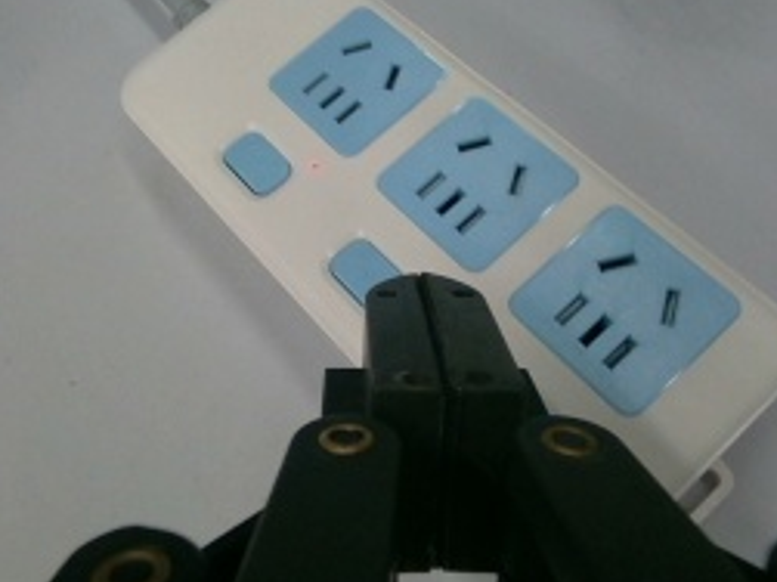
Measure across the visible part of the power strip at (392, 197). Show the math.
Actual size ~ 16.3 cm
Endpoints: (183, 35), (718, 452)
Size in pixels = sqrt((718 - 183)**2 + (452 - 35)**2) = 678 px
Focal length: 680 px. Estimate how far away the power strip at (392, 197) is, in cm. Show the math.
Distance from the camera = focal length * actual size / size in pixels = 680 * 16.3 / 678 = 16.3 cm
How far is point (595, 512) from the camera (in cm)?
5.9
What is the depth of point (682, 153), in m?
0.18
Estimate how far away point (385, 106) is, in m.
0.17
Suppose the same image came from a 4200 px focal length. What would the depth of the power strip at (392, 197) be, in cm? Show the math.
Distance from the camera = focal length * actual size / size in pixels = 4200 * 16.3 / 678 = 101.0 cm
